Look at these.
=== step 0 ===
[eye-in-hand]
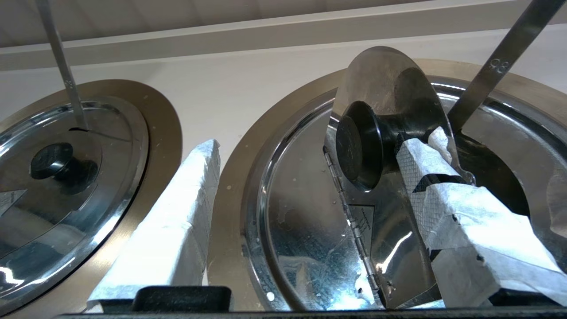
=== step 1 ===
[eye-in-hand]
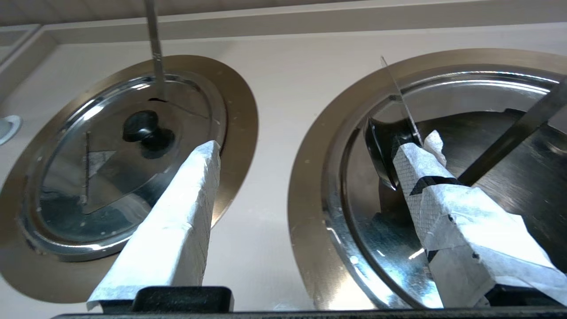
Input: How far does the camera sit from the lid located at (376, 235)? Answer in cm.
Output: Approx. 20.1 cm
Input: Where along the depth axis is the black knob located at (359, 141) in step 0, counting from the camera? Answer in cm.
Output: Approx. 13.5 cm
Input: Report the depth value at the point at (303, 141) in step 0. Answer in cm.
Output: Approx. 24.4 cm
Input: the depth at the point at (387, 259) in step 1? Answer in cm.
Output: Approx. 19.0 cm
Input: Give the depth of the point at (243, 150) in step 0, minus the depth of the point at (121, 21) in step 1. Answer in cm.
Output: -17.5 cm
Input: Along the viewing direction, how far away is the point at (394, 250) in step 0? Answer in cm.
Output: Approx. 18.0 cm
